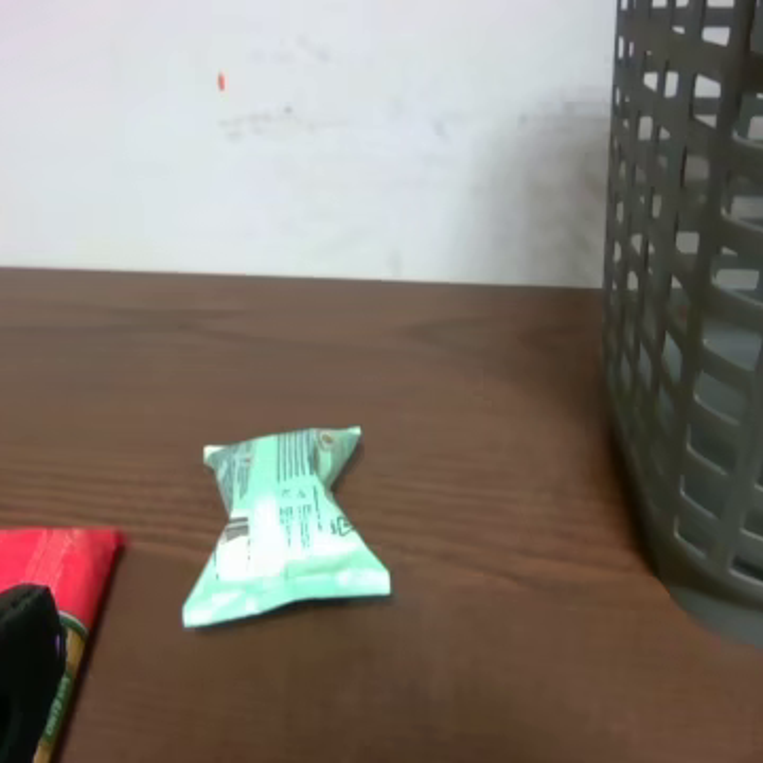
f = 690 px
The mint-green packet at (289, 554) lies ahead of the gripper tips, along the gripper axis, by 0.164 metres.
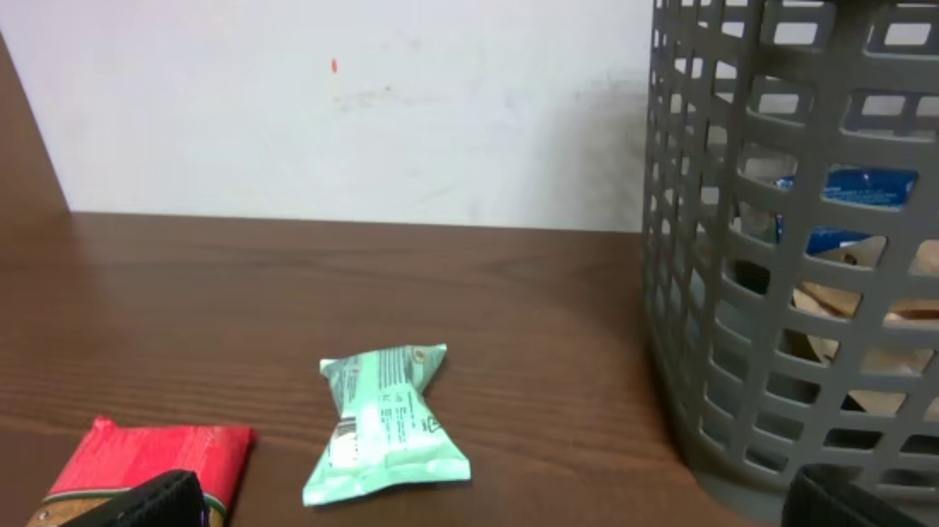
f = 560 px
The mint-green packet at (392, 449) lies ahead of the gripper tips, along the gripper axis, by 0.163 metres.
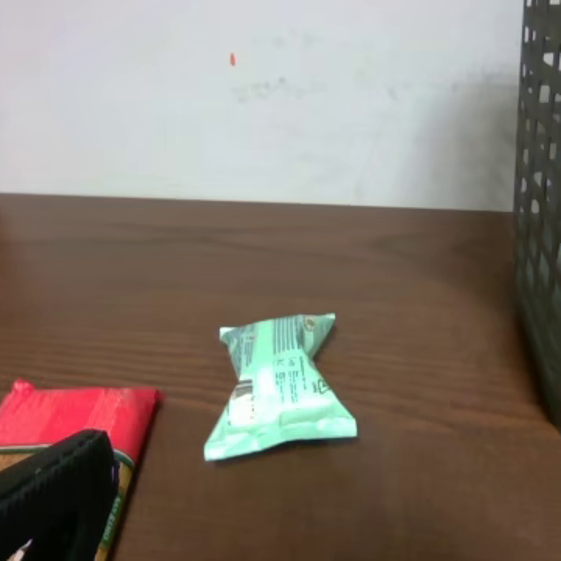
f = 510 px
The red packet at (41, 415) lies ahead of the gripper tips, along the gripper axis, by 0.162 metres.
